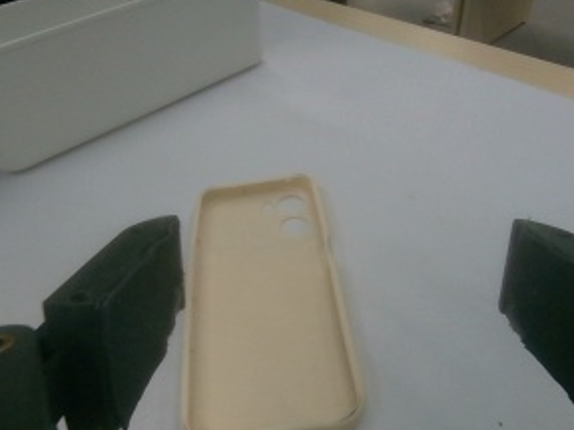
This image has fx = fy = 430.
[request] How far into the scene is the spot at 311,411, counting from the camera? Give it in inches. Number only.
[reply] 7.6
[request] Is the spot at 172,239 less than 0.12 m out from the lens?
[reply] yes
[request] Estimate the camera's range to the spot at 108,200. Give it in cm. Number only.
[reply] 31.4
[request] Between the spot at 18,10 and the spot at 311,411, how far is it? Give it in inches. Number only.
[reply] 16.6
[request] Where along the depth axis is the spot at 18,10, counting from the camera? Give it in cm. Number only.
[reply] 39.4
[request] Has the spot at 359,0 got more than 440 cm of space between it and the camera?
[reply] no
